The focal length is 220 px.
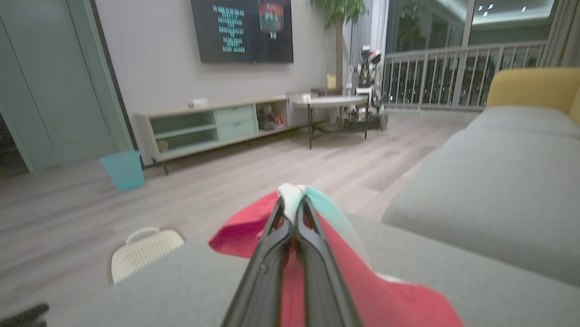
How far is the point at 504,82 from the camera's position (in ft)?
6.707

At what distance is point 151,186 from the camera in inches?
66.62

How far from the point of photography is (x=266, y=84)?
8.951ft

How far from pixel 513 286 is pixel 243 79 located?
268.3 cm

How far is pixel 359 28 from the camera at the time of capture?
137.14 inches

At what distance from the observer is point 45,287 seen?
81.4 centimetres

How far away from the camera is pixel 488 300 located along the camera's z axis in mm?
260

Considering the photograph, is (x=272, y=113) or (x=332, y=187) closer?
(x=332, y=187)

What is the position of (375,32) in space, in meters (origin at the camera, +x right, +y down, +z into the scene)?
(1.365, -2.405, 3.536)

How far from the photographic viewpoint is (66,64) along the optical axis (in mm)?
1928

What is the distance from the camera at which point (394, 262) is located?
33.4 cm

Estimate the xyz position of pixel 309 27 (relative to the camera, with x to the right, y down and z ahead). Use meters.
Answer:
(0.259, -2.079, 2.973)

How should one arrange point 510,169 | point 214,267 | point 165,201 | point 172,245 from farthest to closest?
point 165,201 > point 172,245 > point 510,169 > point 214,267

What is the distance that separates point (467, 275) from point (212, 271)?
14.69 inches

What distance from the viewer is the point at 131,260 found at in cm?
81.9

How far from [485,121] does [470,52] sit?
2442mm

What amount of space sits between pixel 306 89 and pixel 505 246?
10.330 ft

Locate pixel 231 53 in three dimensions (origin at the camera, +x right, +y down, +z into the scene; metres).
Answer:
(-0.601, -1.301, 2.258)

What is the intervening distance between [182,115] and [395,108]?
3.487m

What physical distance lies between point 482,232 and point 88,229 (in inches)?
66.14

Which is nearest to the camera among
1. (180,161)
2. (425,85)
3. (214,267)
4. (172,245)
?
(214,267)

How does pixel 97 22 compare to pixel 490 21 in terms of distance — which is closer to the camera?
pixel 97 22
